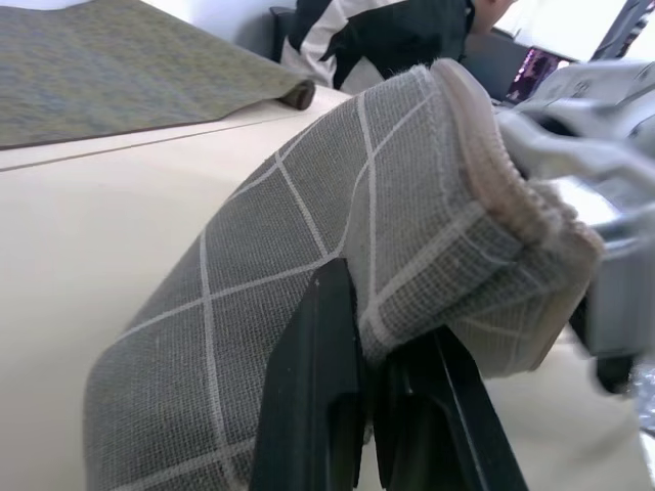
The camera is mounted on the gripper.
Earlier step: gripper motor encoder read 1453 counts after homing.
Give me the range from the camera to the spot at pixel (x=330, y=231). [millimeters] -> About 103 millimetres.
I'm checking: the spot at pixel (x=287, y=291) further than 200 millimetres from the camera? -> No.
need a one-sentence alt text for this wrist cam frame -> A black gripper pinches a grey checked fabric item above a pale tabletop.
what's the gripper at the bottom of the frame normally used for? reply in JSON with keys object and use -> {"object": "gripper", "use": "grasping and holding items"}
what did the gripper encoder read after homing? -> It read 1453 counts after homing.
What's the length of the vector from the spot at pixel (x=385, y=288) to the grey plaid pouch located at (x=276, y=246) in millimeters? -> About 52 millimetres.
What distance separates the grey plaid pouch located at (x=276, y=246) from the camera in millimeters? -> About 109 millimetres.
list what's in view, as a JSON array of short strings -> ["grey checked fabric item", "black gripper fingers", "pale tabletop", "rolled-up mat", "person in a dark and light top", "grey and white robot hardware", "screen"]
